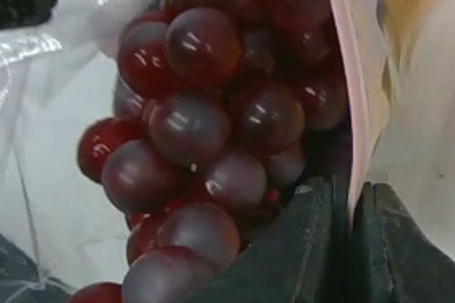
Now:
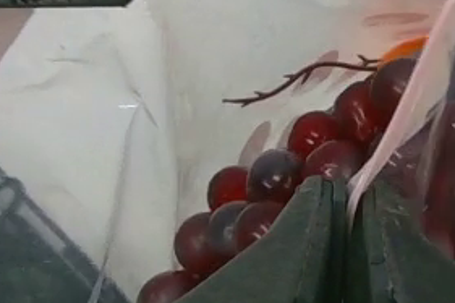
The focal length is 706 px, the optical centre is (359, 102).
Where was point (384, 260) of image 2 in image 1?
on the gripper
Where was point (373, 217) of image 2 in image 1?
on the gripper
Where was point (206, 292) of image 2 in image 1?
on the gripper
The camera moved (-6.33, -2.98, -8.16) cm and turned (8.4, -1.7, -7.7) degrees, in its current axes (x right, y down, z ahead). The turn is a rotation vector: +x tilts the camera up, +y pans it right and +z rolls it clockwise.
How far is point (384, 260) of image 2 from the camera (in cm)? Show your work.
In image 1: it moves with the camera, so can't triangulate
Depth ≈ 9.7 cm
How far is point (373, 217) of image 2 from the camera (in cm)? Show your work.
In image 1: it moves with the camera, so can't triangulate
Depth ≈ 11.3 cm
